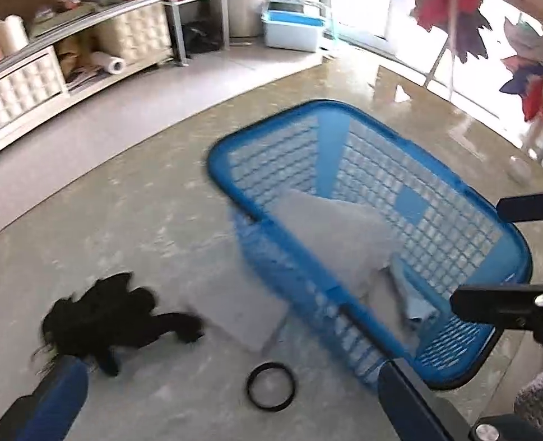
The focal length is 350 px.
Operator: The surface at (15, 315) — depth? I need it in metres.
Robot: 0.308 meters.
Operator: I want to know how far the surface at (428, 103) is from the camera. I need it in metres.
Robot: 0.626 meters.
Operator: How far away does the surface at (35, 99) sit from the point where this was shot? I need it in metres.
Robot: 1.193 meters.
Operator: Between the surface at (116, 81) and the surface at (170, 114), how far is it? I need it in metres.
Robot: 0.521 meters.
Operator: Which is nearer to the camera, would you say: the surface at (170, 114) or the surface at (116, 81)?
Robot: The surface at (170, 114).
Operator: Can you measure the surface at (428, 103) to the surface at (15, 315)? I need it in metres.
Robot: 0.783 meters.
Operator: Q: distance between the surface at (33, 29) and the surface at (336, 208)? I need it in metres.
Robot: 1.510 meters.
